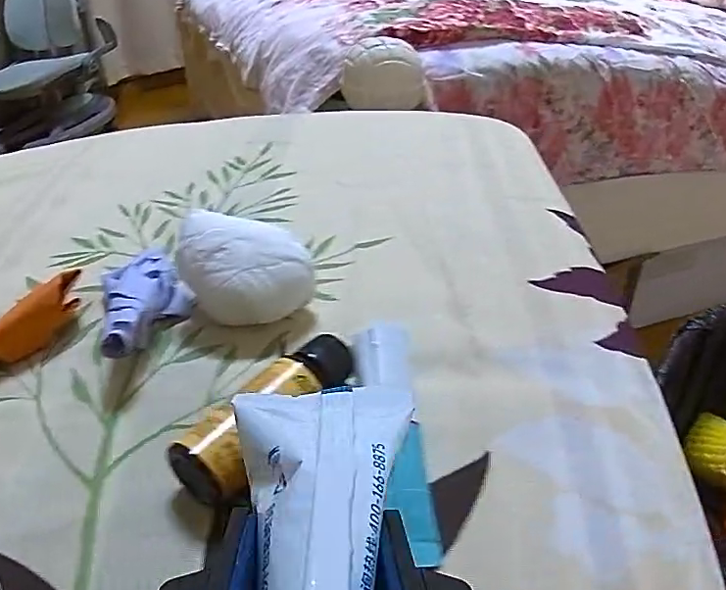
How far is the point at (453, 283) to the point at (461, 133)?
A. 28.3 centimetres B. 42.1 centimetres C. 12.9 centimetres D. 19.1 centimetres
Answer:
D
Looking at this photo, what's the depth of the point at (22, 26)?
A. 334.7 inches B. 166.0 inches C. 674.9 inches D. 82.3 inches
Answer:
D
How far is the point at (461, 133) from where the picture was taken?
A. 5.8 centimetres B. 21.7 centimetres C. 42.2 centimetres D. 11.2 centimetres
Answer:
C
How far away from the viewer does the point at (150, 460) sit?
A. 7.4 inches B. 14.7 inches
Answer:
A
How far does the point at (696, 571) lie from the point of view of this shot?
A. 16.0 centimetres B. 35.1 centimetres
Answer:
A
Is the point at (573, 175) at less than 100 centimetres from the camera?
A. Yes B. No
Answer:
A
